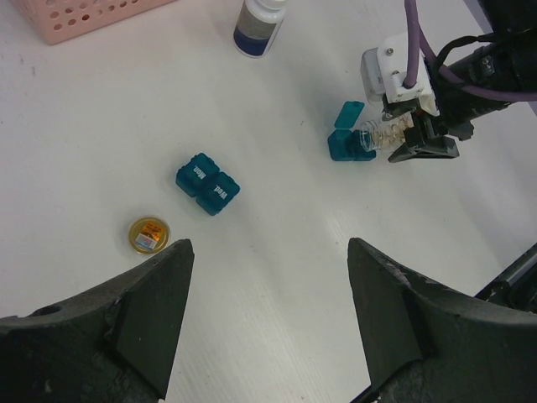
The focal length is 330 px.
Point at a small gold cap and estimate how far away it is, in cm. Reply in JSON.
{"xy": [149, 235], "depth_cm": 30.4}
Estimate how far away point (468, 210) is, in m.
0.484
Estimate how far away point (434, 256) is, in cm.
43.4
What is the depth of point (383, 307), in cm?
9.8
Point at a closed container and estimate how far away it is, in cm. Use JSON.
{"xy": [208, 182], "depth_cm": 33.1}
